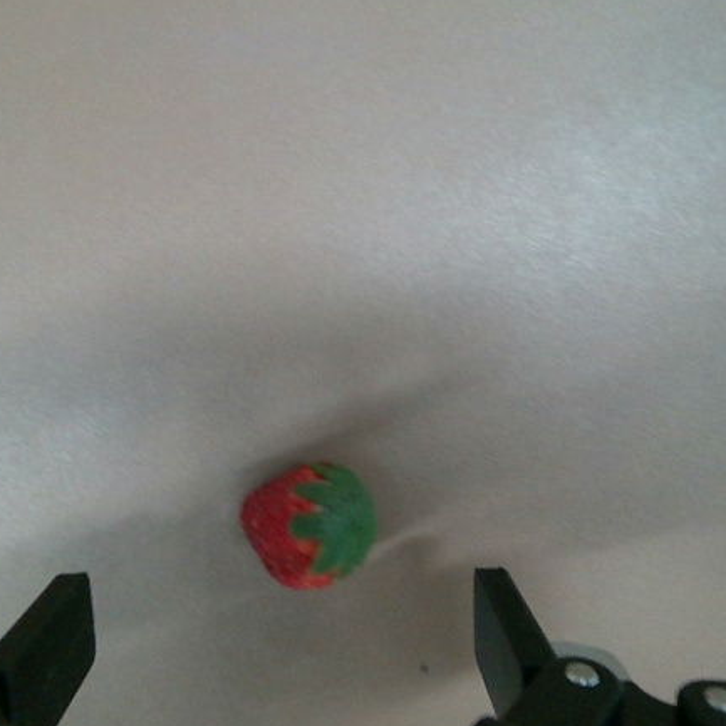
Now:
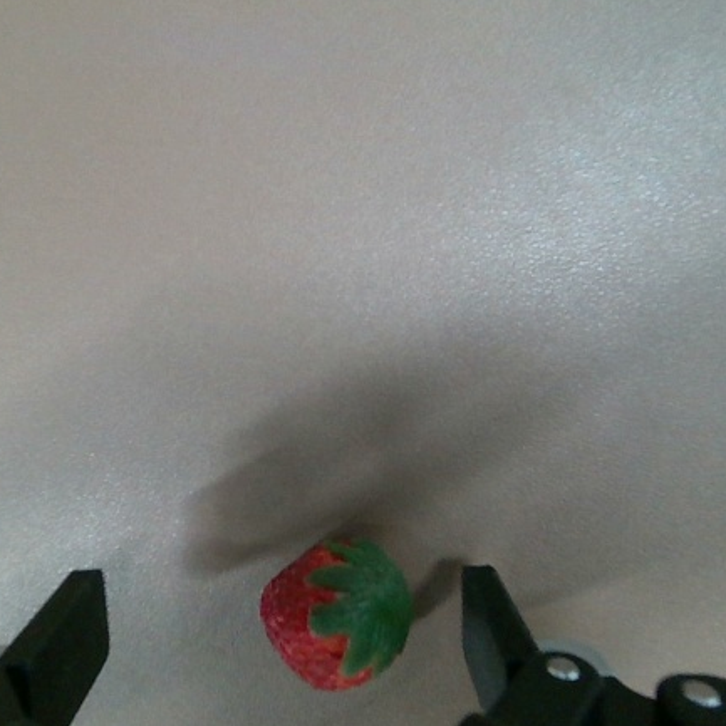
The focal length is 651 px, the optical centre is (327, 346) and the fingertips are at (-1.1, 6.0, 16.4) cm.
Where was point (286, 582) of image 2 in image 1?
[269, 491]
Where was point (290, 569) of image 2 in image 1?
[275, 481]
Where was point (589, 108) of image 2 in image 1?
[607, 120]
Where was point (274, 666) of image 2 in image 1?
[247, 562]
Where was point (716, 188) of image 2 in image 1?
[702, 213]
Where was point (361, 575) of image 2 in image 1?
[338, 494]
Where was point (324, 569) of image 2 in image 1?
[306, 484]
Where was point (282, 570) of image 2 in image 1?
[266, 481]
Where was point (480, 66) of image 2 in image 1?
[518, 62]
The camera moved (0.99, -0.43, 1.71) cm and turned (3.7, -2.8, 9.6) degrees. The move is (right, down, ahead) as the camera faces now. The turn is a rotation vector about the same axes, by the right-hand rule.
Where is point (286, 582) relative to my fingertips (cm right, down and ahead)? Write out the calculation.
Same point in image 1: (269, 491)
Lens distortion: small
Corrected for the turn = (269, 491) rotated by (-3.7, 2.8, -9.6) degrees = (329, 540)
Parallax in x = 329 - 286 = 43 px
Pixels from centre = 329 - 327 = 2 px
Depth = (focal length * move right - pixels from centre * move ahead) / parallax = (651 * 0.99 - 2 * 1.71) / 43 = (644.49 - 3.42) / 43 = 641.07 / 43 = 14.9 cm
Right of the camera = (x - centre x) * depth / focal length = (286 - 327) * 14.9 / 651 = -0.9 cm
Down from the camera = (y - centre y) * depth / focal length = (582 - 346) * 14.9 / 651 = 5.4 cm
From the fingertips = (right, down, depth) - fingertips = (-0.9, 5.4, 14.9) - (-1.1, 6.0, 16.4) = (0.2, -0.6, -1.5) cm
Between the fingers? yes
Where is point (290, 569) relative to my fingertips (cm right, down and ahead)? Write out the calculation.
Same point in image 1: (275, 481)
Lens distortion: small
Corrected for the turn = (275, 481) rotated by (-3.7, 2.8, -9.6) degrees = (333, 529)
Parallax in x = 333 - 290 = 43 px
Pixels from centre = 333 - 327 = 6 px
Depth = (focal length * move right - pixels from centre * move ahead) / parallax = (651 * 0.99 - 6 * 1.71) / 43 = (644.49 - 10.26) / 43 = 634.23 / 43 = 14.7 cm
Right of the camera = (x - centre x) * depth / focal length = (290 - 327) * 14.7 / 651 = -0.8 cm
Down from the camera = (y - centre y) * depth / focal length = (569 - 346) * 14.7 / 651 = 5.0 cm
From the fingertips = (right, down, depth) - fingertips = (-0.8, 5.0, 14.7) - (-1.1, 6.0, 16.4) = (0.3, -1.0, -1.7) cm
Between the fingers? maybe
